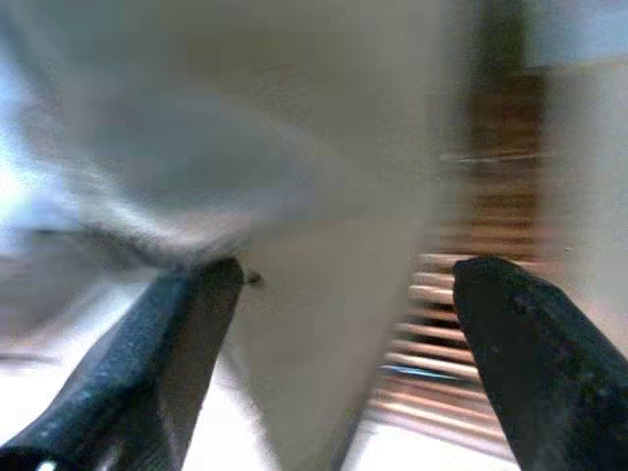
Does the gap between the lens and the surface at column 510, row 340 exceed 20 cm?
Answer: no
Between the surface at column 143, row 326 and the surface at column 464, row 303, how far is it?
Answer: approx. 5.8 cm
In three-dimensional space, how far apart are the surface at column 487, row 358 and the surface at column 532, row 350?
Answer: approx. 1.2 cm
I'd like the distance from the camera to the surface at column 532, row 350.
Answer: approx. 6.9 cm
The surface at column 487, row 358 — depth?
Answer: approx. 7.9 cm
What's the camera's distance to the surface at column 550, row 356?
Answer: approx. 6.6 cm
Say the depth of the surface at column 464, row 303.
Answer: approx. 7.8 cm
